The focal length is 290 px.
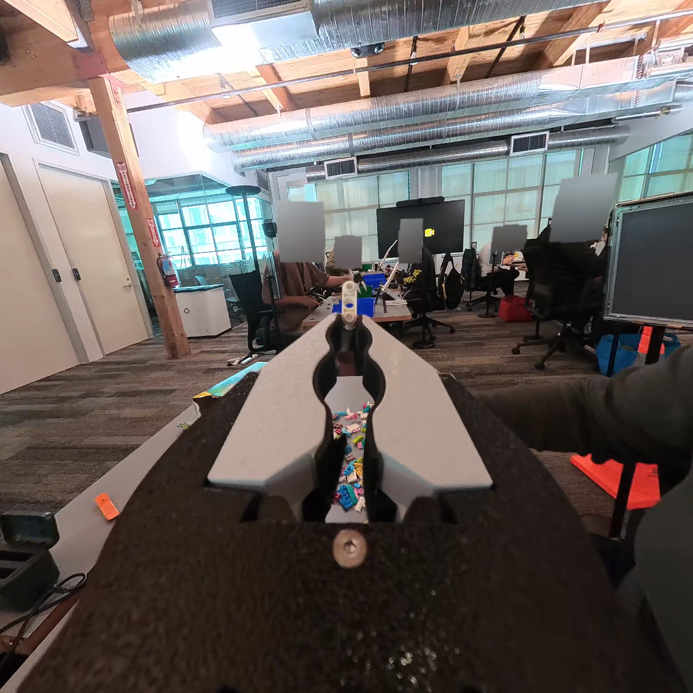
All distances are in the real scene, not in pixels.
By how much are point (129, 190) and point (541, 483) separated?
4.187m

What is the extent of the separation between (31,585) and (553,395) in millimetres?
710

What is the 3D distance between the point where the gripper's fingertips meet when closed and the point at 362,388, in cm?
70.5

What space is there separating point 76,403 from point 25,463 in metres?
0.923

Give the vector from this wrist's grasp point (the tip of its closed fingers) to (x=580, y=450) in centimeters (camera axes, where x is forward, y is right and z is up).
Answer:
(25.2, 32.6, -16.0)

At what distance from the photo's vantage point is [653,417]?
33.0 cm

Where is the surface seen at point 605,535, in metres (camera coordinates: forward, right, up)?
(1.024, 0.914, -0.666)

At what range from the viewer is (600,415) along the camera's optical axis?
0.375 m

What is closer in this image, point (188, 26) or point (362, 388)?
point (362, 388)

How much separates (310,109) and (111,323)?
13.744 feet

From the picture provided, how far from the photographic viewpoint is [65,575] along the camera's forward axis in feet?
1.261

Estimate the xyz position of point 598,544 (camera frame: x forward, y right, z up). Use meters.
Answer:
(0.446, 0.386, -0.304)

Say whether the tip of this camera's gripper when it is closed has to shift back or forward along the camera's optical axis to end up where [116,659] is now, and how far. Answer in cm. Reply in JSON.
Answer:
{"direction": "back", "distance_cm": 11.4}

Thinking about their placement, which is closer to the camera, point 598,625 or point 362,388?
point 598,625

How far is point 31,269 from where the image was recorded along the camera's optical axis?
10.806 ft

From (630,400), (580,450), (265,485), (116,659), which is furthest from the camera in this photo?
(580,450)

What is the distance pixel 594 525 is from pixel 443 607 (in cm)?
148.6

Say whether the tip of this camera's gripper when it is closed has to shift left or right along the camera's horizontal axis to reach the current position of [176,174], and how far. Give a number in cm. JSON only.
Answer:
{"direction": "left", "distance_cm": 252.3}

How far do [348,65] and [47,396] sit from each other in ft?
17.269

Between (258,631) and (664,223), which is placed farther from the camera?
(664,223)

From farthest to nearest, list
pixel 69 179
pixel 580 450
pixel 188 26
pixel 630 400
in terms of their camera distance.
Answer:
pixel 69 179
pixel 188 26
pixel 580 450
pixel 630 400

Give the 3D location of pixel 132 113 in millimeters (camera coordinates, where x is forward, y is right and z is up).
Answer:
(4105, -3025, 3285)

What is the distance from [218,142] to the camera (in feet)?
14.391

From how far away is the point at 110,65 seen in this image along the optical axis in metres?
2.724

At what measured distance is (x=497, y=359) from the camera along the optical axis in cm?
272.0

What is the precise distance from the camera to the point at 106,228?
13.781 feet

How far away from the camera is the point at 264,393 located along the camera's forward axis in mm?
87
